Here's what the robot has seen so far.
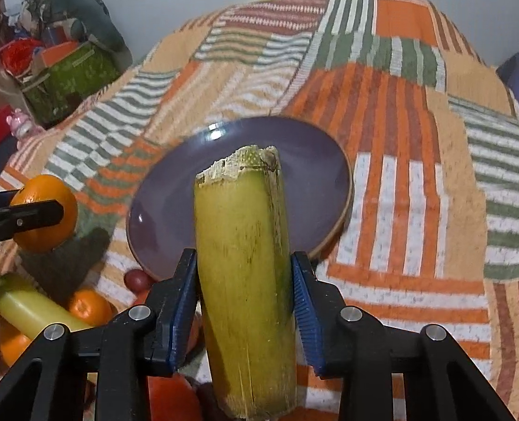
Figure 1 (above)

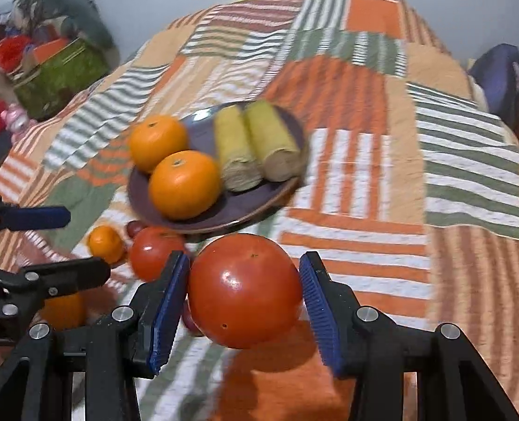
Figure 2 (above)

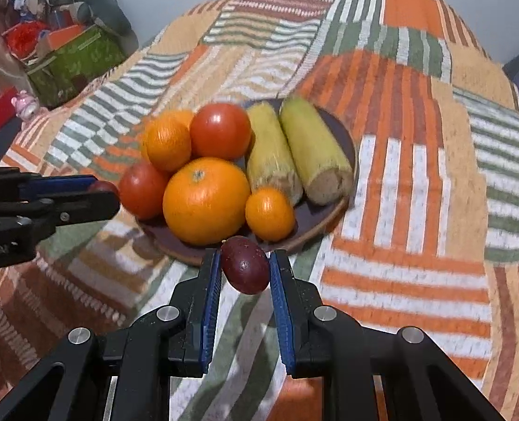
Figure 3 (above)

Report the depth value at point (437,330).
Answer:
5.1 in
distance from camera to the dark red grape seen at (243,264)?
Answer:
4.6 in
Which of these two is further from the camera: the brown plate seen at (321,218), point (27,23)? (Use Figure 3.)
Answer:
point (27,23)
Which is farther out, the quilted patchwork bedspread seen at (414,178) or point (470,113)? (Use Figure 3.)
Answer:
point (470,113)
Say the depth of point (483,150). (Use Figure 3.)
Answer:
8.2 in
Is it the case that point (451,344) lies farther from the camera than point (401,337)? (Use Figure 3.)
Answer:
yes
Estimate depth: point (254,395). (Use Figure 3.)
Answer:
5.2 in
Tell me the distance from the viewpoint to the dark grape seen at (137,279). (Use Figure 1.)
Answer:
7.6 in
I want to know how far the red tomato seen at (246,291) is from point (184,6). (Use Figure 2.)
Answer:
60.1 in
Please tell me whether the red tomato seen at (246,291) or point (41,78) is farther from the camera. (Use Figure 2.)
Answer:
point (41,78)
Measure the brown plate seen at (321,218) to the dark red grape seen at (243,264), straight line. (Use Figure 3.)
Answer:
3.5 in
